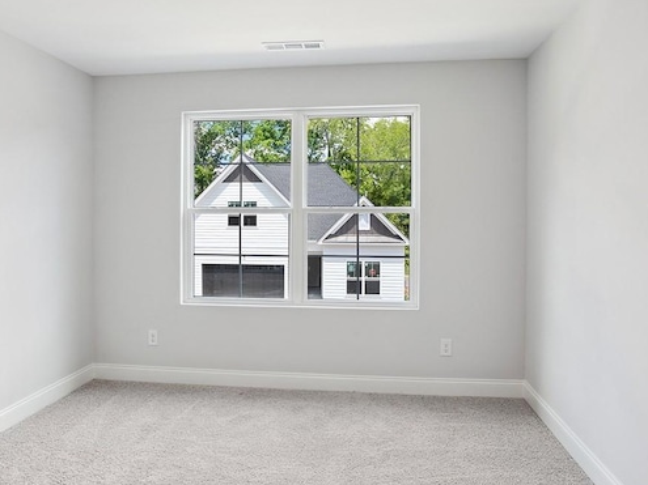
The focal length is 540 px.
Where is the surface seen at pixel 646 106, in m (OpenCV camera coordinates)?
(1.28, -0.55, 2.25)

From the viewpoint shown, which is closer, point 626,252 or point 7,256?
point 626,252

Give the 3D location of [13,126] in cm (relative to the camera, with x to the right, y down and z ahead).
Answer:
(-190, -72, 322)

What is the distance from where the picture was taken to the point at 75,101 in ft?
12.8

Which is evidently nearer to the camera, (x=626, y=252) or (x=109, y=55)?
(x=626, y=252)

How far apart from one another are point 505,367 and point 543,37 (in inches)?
87.9

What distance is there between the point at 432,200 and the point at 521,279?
0.83 m

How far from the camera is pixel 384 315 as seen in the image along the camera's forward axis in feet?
13.2

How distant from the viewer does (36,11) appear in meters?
2.84

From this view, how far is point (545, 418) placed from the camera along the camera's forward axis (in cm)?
347

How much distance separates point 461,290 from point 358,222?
892 mm

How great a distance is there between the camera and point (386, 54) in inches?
147

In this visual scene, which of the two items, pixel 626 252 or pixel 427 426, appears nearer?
pixel 626 252

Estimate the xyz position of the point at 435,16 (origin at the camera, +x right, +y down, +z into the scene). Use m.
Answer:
(0.62, -1.27, 3.07)

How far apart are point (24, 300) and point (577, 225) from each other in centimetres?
332

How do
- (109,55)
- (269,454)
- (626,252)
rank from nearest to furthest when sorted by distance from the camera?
(626,252) < (269,454) < (109,55)

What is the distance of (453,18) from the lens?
10.2 feet

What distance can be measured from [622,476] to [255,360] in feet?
8.09

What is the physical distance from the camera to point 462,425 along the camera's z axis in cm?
342

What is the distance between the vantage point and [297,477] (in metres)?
2.69

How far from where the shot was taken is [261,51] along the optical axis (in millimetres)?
3636

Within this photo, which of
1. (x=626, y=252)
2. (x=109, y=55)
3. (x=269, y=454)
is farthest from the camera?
(x=109, y=55)

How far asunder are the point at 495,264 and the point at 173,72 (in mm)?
2785
